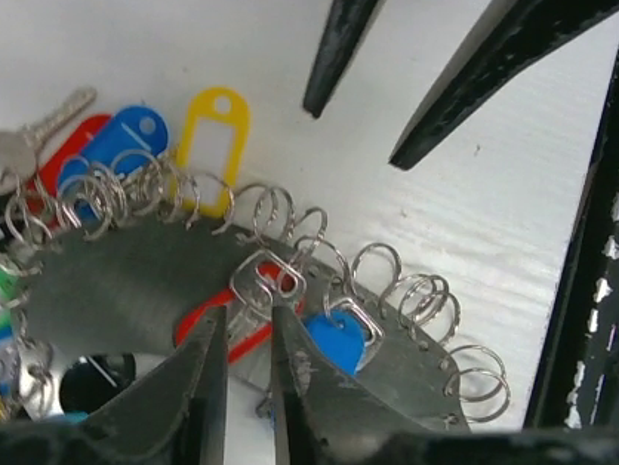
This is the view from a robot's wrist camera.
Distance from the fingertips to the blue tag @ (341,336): 61 millimetres.
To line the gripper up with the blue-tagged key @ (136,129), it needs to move 41 millimetres to the left.
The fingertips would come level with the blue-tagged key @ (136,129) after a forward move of 88 millimetres.
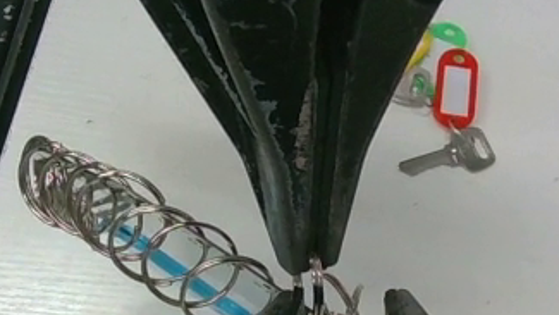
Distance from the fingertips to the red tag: 231 millimetres.
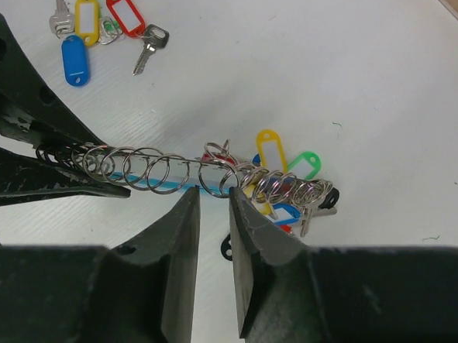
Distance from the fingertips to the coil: 53 millimetres.
